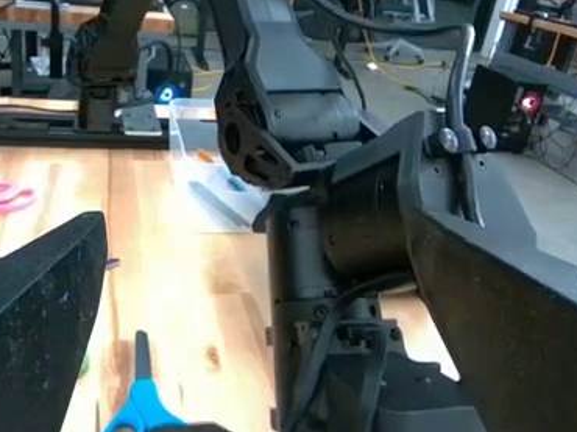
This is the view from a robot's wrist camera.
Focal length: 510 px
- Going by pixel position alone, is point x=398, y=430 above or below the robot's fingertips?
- below
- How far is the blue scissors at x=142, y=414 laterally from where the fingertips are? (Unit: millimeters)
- 61 mm to the left
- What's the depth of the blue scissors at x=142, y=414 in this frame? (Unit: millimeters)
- 313 mm
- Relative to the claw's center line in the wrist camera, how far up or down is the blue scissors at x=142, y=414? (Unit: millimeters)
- 207 mm down
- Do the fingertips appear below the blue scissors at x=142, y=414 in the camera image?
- no
